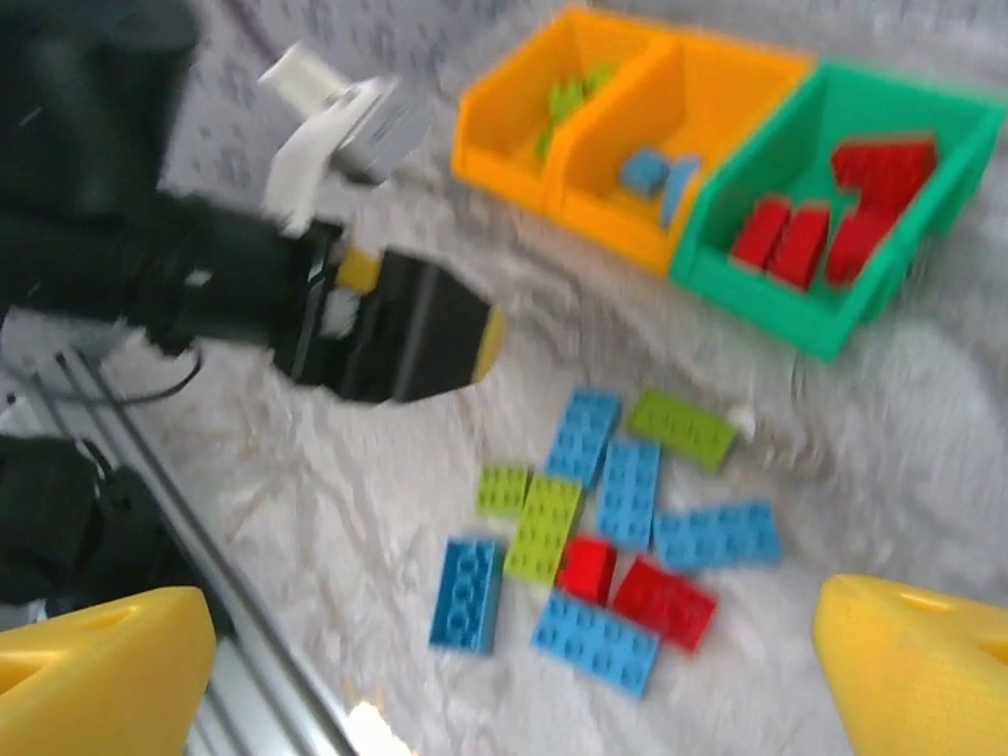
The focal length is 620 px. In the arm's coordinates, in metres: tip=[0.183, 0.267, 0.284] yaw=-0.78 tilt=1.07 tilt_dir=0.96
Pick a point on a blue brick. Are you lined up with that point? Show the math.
Blue brick: at (596, 641)
Spot straight below the gripper: (671, 741)
Error right in the image ≈ -0.030 m
Error up in the image ≈ 0.046 m
Image right, in the arm's axes = (cos(yaw), sin(yaw)) = (cos(-0.78), sin(-0.78)) = (0.711, -0.703)
Image up, in the arm's axes = (-sin(yaw), cos(yaw)) = (0.703, 0.711)
Move = error right × image right + error up × image up = -0.030 × (0.711, -0.703) + 0.046 × (0.703, 0.711) = (0.011, 0.054) m
New position = tip + move = (0.183, 0.267) + (0.011, 0.054) = (0.194, 0.321) m
Length of the move = √(0.011² + 0.054²) = 0.055 m
Lined up (within 0.02 m)? 0.055 ≥ 0.02, so no
